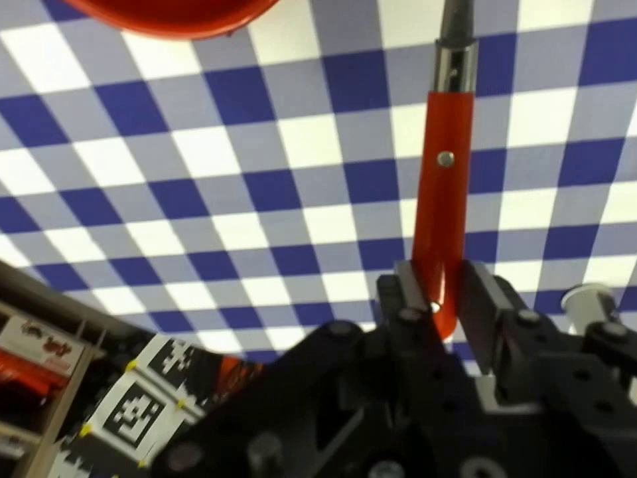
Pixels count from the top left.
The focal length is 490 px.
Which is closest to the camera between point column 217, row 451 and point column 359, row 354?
point column 217, row 451

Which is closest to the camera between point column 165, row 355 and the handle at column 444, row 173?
handle at column 444, row 173

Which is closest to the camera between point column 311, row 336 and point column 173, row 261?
point column 311, row 336

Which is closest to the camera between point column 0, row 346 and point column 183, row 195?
point column 183, row 195

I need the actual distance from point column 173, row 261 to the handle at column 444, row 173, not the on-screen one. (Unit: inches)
14.9

